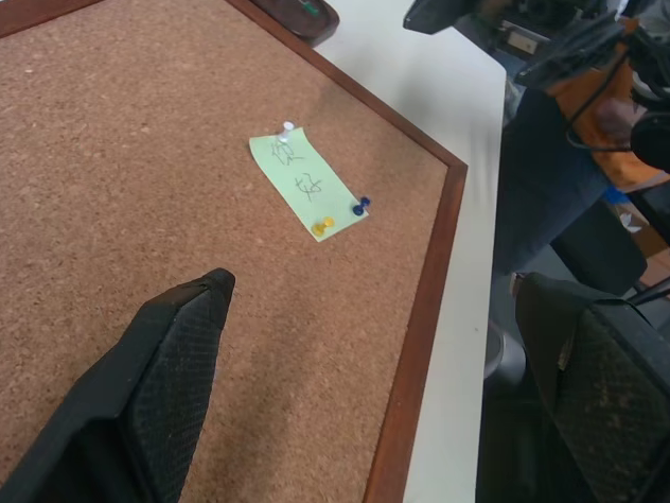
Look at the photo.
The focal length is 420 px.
Need depth of point (458, 405) from the camera. Approximately 9.3 inches
Find the depth of point (254, 210). Approximately 8.9 inches
How far is point (543, 319) located from point (254, 210)? Approximately 6.6 inches
What's the z-distance of point (334, 447) from the camera? Approximately 7.1 inches
Need depth of point (633, 138) from the camera. Approximately 14.2 inches
Tell me the distance from the viewpoint to point (42, 126). Approximately 7.5 inches
how far apart point (311, 50) and point (42, 126) Approximately 8.4 inches
Is it the case that point (311, 50) is closer to the camera than point (543, 319)? Write 1 for yes and 0 for no. 0
